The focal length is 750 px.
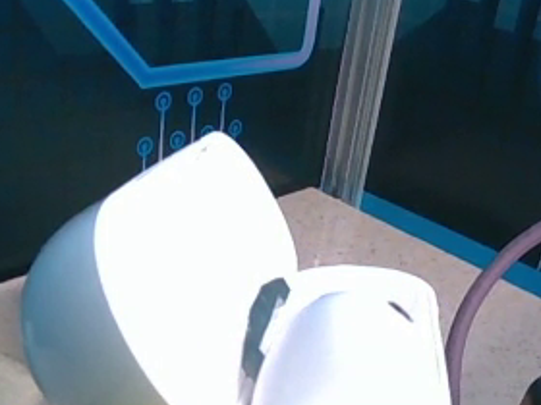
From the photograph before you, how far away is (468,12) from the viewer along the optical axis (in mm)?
754

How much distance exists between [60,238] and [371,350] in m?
0.026

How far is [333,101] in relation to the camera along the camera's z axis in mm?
852

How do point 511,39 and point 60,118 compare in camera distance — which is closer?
point 60,118

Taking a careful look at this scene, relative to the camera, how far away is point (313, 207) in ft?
2.671

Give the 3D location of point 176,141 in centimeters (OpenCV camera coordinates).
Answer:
(-8.4, -5.5, 70.2)

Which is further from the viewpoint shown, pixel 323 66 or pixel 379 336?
pixel 323 66

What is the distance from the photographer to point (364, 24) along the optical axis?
0.812 m

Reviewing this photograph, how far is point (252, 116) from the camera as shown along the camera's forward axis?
30.04 inches

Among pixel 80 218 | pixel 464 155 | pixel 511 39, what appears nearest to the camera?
pixel 80 218

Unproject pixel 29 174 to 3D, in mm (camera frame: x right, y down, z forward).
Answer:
(-186, -21, 601)

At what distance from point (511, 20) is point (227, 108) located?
0.289 meters

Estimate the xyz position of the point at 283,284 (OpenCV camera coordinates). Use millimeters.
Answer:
(2, 9, 86)

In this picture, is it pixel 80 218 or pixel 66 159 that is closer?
pixel 80 218

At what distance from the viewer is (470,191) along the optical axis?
0.795m

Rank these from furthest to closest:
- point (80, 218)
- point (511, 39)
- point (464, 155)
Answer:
point (464, 155), point (511, 39), point (80, 218)

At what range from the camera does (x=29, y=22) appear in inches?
21.92

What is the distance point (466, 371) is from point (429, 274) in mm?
153

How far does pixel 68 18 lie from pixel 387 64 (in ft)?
1.230

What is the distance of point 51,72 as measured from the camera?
0.584 m

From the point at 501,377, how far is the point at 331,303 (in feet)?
1.789

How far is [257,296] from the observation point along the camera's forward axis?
0.077 meters

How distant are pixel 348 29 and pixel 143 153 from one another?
282 millimetres
